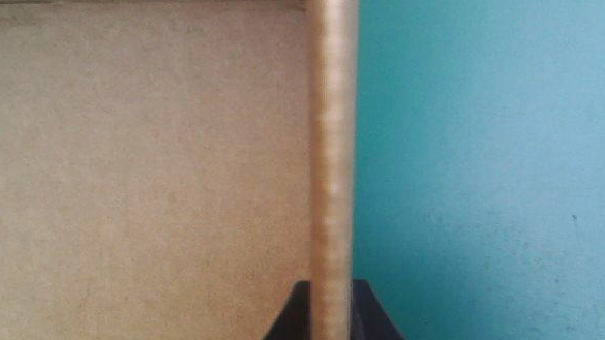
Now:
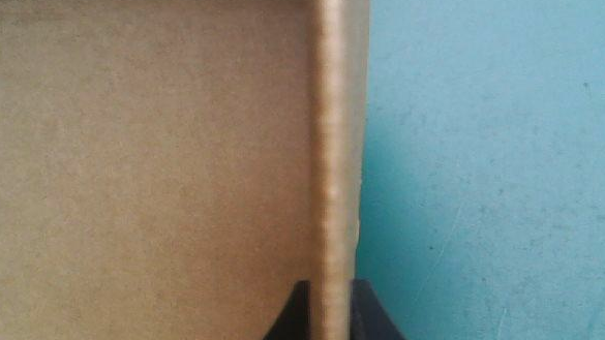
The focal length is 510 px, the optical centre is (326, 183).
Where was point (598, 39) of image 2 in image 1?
[590, 183]
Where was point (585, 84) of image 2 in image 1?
[574, 216]
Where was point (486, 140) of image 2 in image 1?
[486, 245]
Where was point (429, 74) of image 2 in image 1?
[452, 187]
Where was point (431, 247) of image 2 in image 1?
[428, 321]
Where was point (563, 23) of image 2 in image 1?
[563, 166]
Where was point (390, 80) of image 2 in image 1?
[421, 186]
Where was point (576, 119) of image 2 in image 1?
[562, 242]
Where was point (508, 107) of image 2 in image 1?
[508, 223]
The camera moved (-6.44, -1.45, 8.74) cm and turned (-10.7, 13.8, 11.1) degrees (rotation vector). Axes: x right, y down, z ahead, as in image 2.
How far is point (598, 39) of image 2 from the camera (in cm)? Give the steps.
Same point in image 1: (590, 183)
Lens distortion: small
With the camera's turn undone = (590, 183) rotated by (10.7, -13.8, -11.1) degrees = (441, 54)
Parallax in x = 441 − 598 = -157 px
Pixels from centre = 441 − 326 = 115 px
Depth = (focal length × move right − pixels from centre × move ahead) / parallax = (510 × (-6.44) − 115 × 8.74) / (-157) = (-3284.4 − 1005.1) / (-157) = -4289.5 / (-157) = 27.3 cm
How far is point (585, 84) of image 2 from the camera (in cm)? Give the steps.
Same point in image 1: (574, 216)
Lens distortion: small
With the camera's turn undone = (574, 216) rotated by (10.7, -13.8, -11.1) degrees = (431, 88)
Parallax in x = 431 − 585 = -154 px
Pixels from centre = 431 − 326 = 105 px
Depth = (focal length × move right − pixels from centre × move ahead) / parallax = (510 × (-6.44) − 105 × 8.74) / (-154) = (-3284.4 − 917.7) / (-154) = -4202.1 / (-154) = 27.3 cm
